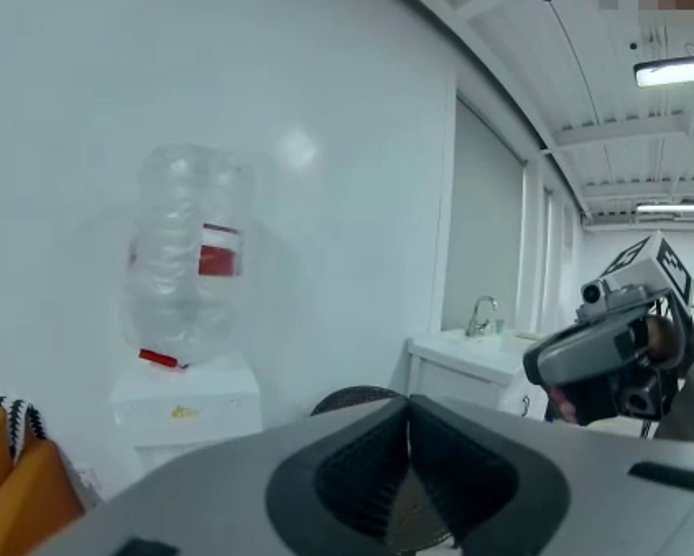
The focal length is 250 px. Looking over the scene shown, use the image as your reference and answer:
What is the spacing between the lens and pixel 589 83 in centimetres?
113.2

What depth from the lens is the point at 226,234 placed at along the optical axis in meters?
0.523

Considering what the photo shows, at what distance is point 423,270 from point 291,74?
1034 millimetres

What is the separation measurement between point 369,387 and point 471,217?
1408mm

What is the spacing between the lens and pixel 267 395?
840 mm

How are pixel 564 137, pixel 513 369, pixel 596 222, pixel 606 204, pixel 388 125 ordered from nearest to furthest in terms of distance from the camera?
pixel 513 369 → pixel 388 125 → pixel 564 137 → pixel 606 204 → pixel 596 222

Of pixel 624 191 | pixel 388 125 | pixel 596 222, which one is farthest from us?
pixel 596 222

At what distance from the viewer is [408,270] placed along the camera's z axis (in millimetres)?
1142

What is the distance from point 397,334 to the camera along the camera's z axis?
1.124m

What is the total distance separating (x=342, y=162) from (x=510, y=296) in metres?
2.092

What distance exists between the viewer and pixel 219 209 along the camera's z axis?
50.5 cm

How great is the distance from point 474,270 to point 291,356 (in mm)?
1445

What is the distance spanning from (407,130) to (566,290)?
365.3 centimetres

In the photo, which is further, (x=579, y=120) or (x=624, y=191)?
(x=624, y=191)

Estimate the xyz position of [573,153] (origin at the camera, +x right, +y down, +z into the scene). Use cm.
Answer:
(280.3, -164.0, 212.0)

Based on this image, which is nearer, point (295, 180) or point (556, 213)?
point (295, 180)

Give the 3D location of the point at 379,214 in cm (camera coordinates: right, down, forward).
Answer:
(13.2, -27.2, 103.8)

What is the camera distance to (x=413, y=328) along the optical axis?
1.173 m

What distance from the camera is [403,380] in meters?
1.159

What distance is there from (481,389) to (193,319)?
3.165 ft

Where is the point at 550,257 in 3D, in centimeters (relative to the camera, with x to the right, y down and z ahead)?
(267.7, -27.4, 258.9)

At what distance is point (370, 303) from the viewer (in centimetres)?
104.0

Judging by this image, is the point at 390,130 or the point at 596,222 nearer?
the point at 390,130
